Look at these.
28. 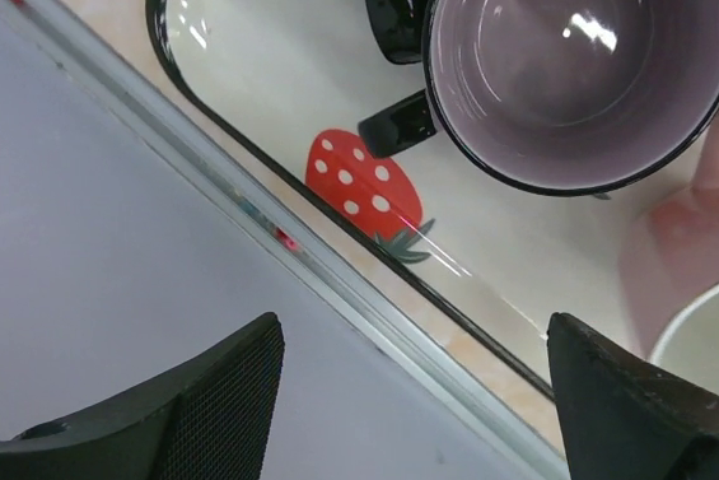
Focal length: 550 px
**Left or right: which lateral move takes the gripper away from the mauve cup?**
left

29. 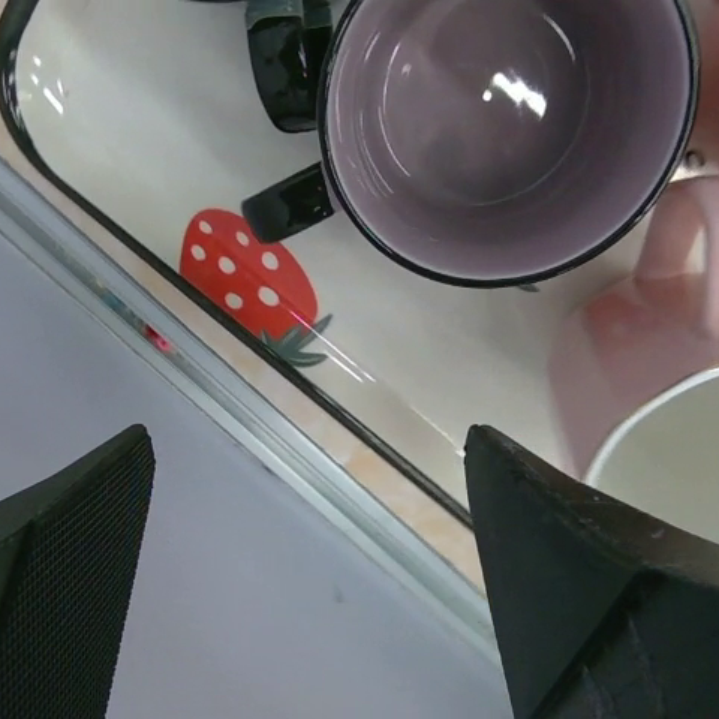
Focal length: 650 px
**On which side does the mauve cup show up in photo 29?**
right

